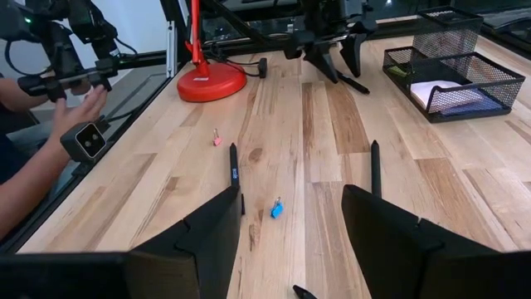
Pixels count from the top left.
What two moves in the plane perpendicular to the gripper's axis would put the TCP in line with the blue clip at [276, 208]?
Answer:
Left: 7 millimeters, down: 105 millimeters.
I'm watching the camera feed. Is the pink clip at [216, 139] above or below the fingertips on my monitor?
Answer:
Above.
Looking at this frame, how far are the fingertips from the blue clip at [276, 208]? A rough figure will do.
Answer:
Approximately 185 millimeters.
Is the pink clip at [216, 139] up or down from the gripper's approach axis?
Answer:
Down.
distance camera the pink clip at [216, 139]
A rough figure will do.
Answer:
Approximately 417 millimeters.
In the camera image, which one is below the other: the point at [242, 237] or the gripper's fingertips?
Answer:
The point at [242, 237].
